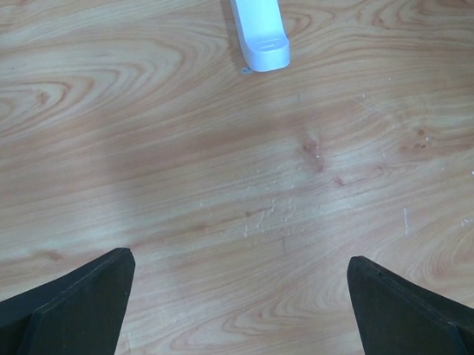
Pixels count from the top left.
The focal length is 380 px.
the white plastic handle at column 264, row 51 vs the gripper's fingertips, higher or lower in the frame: Higher.
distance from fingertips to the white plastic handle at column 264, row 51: 16.3 centimetres.
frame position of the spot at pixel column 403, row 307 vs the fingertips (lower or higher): Lower.
